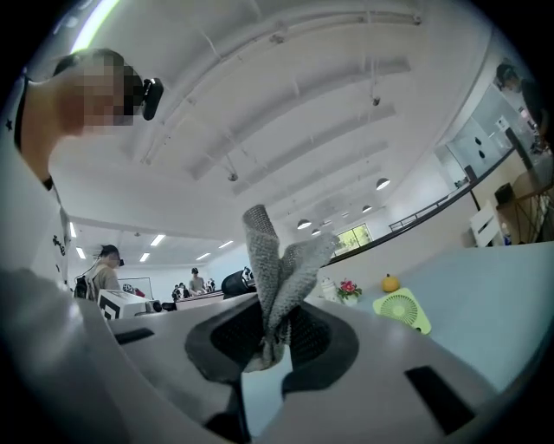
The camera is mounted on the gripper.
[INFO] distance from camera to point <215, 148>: 2.29 m
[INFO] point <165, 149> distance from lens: 1.75 m
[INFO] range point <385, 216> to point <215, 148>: 7.07 m
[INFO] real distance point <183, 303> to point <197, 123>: 2.76 m
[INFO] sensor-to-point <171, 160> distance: 2.02 m
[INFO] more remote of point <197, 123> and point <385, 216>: point <385, 216>
